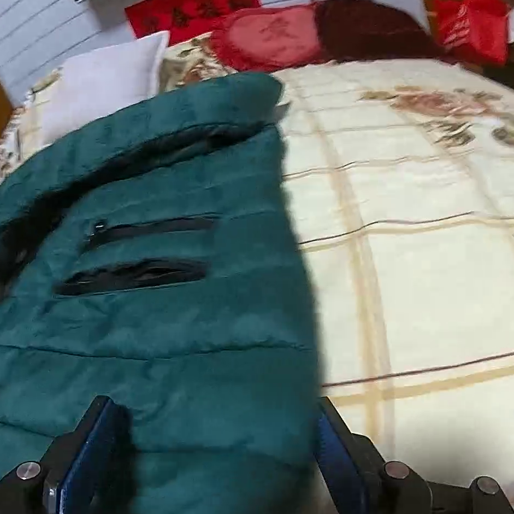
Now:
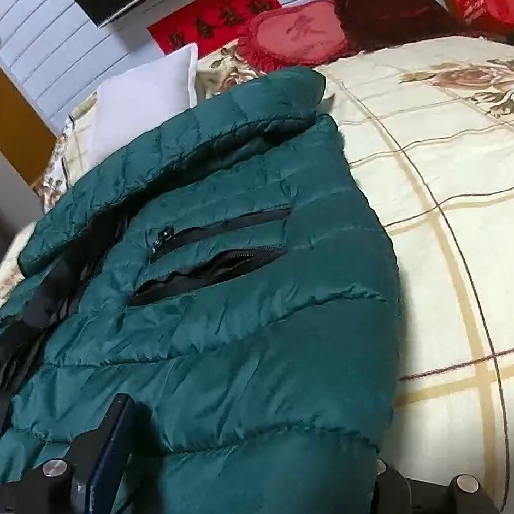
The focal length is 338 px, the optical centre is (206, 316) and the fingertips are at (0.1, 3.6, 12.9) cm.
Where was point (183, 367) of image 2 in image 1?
[108, 368]
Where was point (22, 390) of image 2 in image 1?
out of view
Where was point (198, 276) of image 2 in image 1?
[123, 275]
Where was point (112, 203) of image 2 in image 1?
[55, 189]
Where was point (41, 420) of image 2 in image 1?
out of view
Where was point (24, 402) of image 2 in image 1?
out of view
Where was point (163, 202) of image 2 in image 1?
[102, 193]
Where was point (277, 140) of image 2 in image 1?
[222, 143]
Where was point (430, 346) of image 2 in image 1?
[328, 360]
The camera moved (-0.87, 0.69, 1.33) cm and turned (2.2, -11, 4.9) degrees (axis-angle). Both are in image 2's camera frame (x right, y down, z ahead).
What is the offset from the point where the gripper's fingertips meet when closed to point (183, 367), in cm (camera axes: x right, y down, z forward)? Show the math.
In image 1: (108, 368)
Lens distortion: too large to triangulate
Estimated depth ≈ 12.5 cm
Right of the camera = (x - centre x) · depth / focal length = (183 - 206) · 12.5 / 338 = -0.9 cm
Down from the camera = (y - centre y) · depth / focal length = (367 - 316) · 12.5 / 338 = 1.9 cm
From the fingertips = (right, down, depth) - fingertips = (-0.9, 1.9, 12.5) - (0.1, 3.6, 12.9) = (-1.0, -1.7, -0.4) cm
Between the fingers? no
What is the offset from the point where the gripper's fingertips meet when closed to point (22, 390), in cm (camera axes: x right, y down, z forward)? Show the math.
In image 1: out of view, so can't triangulate
Estimated depth ≈ 18.6 cm
Right of the camera ≈ -11.5 cm
Down from the camera ≈ 4.6 cm
From the fingertips = (right, down, depth) - fingertips = (-11.5, 4.6, 18.6) - (0.1, 3.6, 12.9) = (-11.6, 1.0, 5.7) cm
Between the fingers? no
